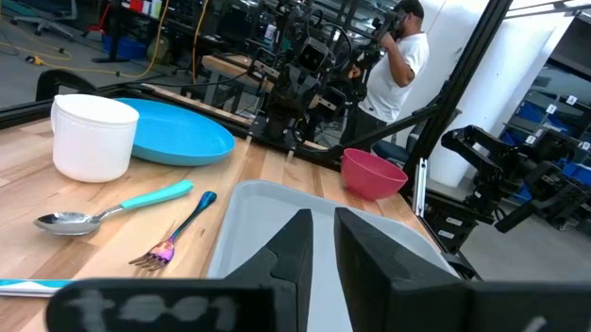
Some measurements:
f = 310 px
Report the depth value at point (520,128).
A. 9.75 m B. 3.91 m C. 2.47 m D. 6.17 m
B. 3.91 m
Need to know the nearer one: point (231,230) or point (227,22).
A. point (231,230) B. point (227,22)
A. point (231,230)
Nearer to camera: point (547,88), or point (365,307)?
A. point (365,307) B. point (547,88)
A. point (365,307)
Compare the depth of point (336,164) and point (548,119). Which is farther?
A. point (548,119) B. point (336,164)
A. point (548,119)
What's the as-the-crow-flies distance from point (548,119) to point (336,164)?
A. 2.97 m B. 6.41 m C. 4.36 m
C. 4.36 m
